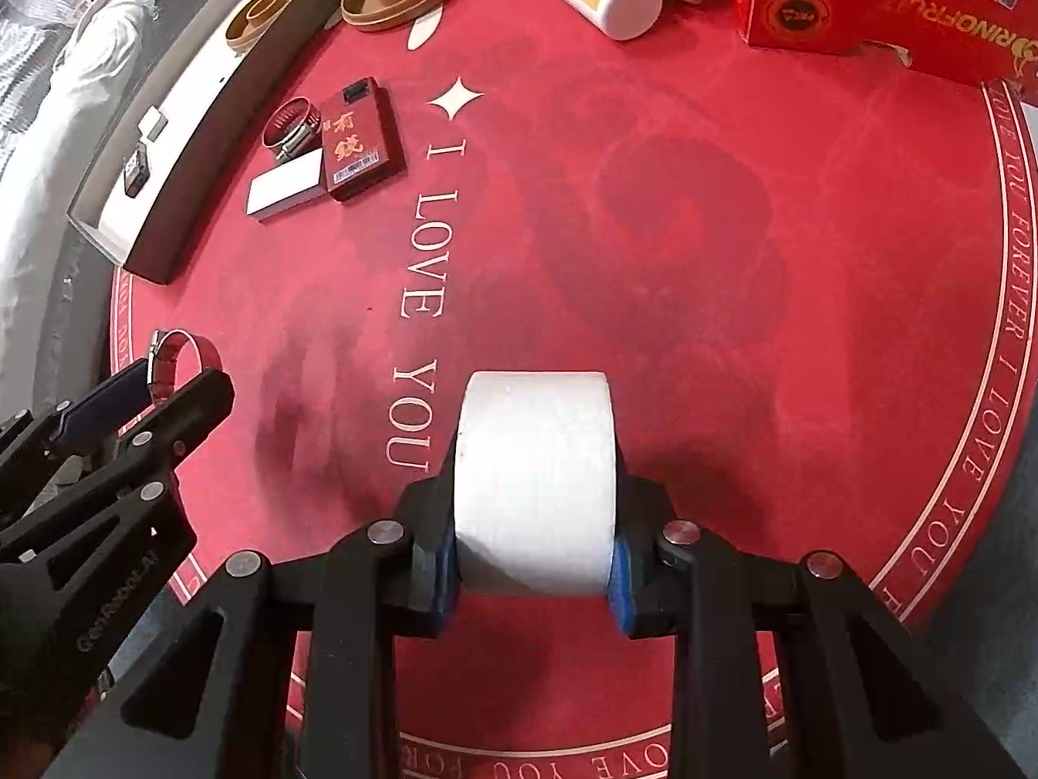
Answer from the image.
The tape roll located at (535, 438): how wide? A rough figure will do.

0.03 m

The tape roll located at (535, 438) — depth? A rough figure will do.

0.09 m

